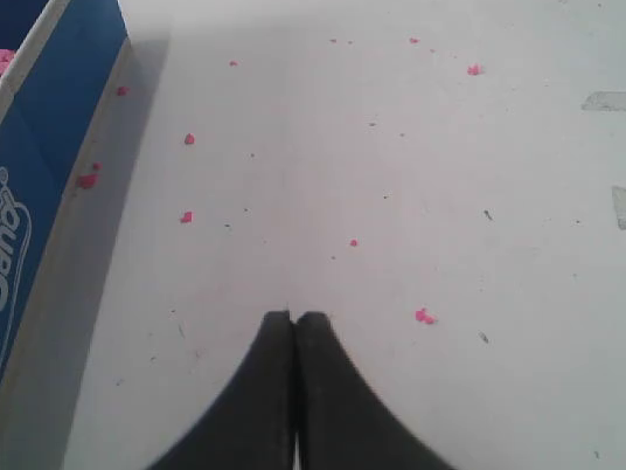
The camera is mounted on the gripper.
Depth reading at the point at <402, 27>?
About 451 millimetres.

How far off is the point at <91, 41> from whoever took this picture?
About 382 millimetres.

In terms of depth, which comes first from the camera: the point at <51, 424> or the point at <51, 292>?
The point at <51, 424>.

If you stretched a string from the point at <241, 290> straight to the point at <51, 424>, how long would it be?
About 101 millimetres.

What distance separates the point at <402, 27> from the point at <91, 41>?
About 234 millimetres.

From this vantage point, how far off is the point at <78, 371>?
About 268 millimetres.

